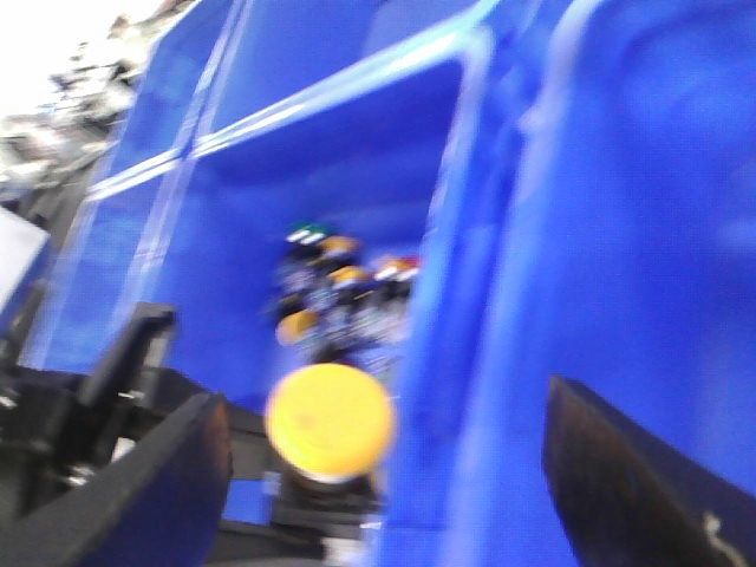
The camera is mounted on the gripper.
**Question:** Ignore everything else; how wide is the yellow button seen at (328, 412) in centimeters? Leave out the unit.
**Answer:** 4.0

